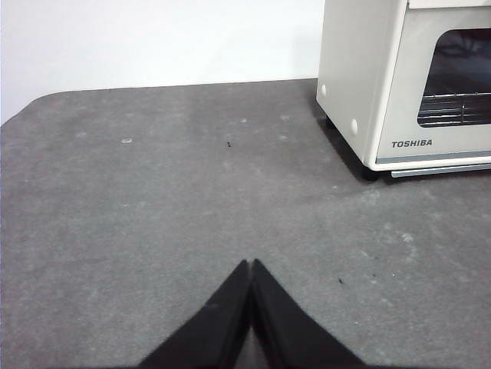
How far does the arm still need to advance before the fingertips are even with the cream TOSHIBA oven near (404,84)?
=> Looks like 8.6 in.
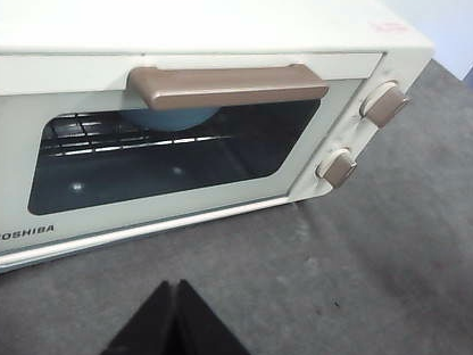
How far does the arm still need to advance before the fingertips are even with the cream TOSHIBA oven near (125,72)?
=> Looks like 6.9 in.
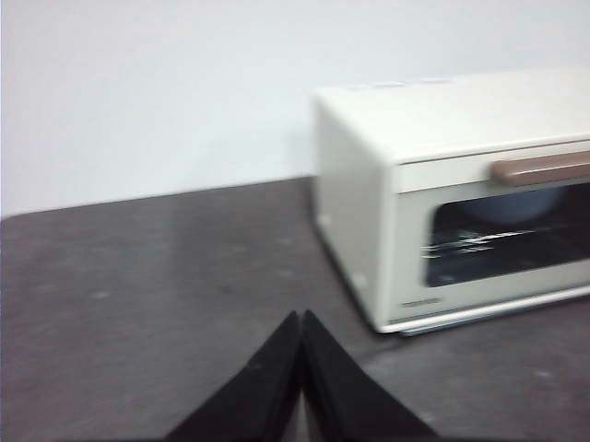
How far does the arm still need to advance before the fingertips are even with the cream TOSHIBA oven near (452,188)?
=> Looks like 8.3 in.
